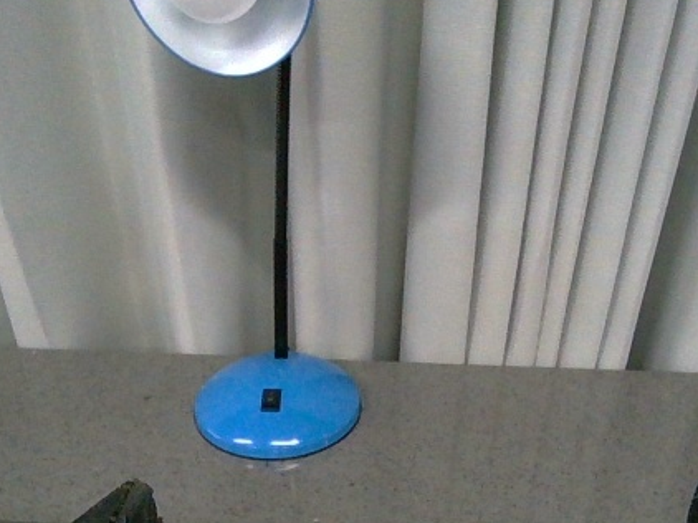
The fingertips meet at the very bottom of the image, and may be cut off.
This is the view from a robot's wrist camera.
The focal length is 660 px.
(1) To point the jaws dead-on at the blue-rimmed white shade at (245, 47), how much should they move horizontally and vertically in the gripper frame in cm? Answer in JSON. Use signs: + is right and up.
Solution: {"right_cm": -7.5, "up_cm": 3.2}
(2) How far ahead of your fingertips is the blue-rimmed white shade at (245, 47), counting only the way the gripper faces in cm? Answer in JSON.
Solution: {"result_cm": 35.9}
